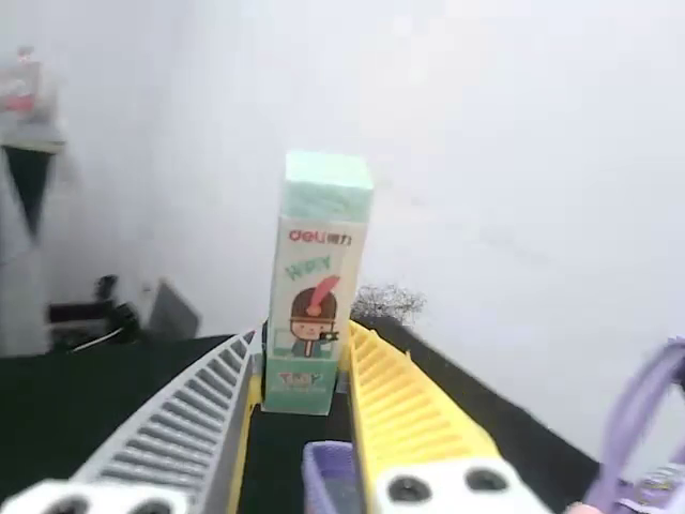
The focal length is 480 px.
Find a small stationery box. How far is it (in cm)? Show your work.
Position in the image: (316, 278)
Endpoints: (272, 279), (356, 290)
Size in pixels = sqrt((356 - 272)^2 + (290 - 279)^2) = 85 px
Actual size ≈ 2.0 cm
Distance = focal length * actual size / size in pixels = 480 * 2.0 / 85 = 11.3 cm
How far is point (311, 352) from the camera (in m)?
0.12
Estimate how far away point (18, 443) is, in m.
0.43
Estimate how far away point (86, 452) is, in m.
0.45
